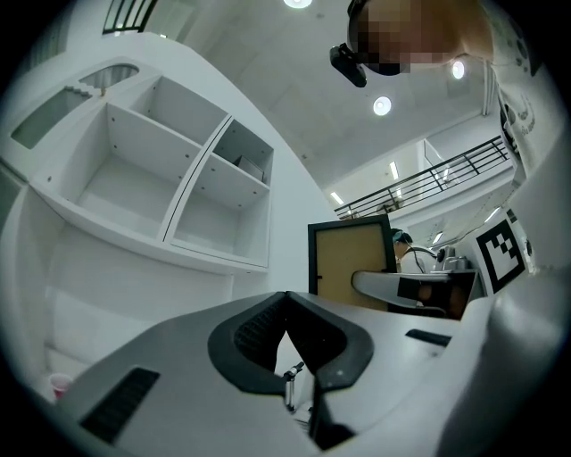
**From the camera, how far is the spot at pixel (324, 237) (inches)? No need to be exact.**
7 inches.

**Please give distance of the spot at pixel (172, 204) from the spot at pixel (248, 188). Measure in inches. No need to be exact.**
13 inches.

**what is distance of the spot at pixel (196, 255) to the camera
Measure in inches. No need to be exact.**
12 inches.

